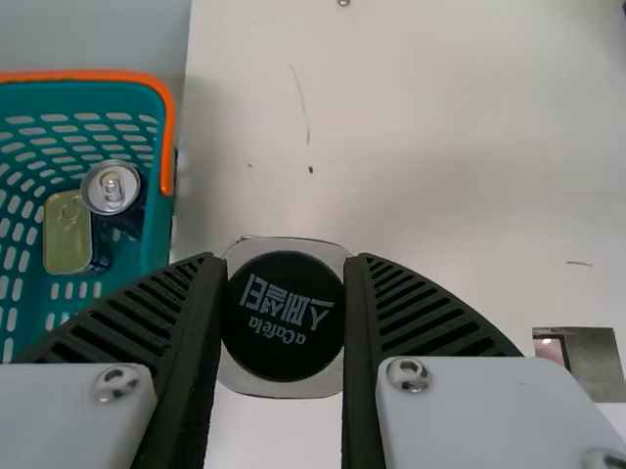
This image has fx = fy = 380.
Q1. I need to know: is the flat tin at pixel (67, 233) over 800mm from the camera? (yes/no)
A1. no

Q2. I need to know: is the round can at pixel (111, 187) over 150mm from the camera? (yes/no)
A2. yes

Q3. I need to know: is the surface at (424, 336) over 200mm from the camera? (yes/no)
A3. no

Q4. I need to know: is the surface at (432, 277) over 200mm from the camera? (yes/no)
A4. yes

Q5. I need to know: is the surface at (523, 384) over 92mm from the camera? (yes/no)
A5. no

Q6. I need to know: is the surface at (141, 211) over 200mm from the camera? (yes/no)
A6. yes

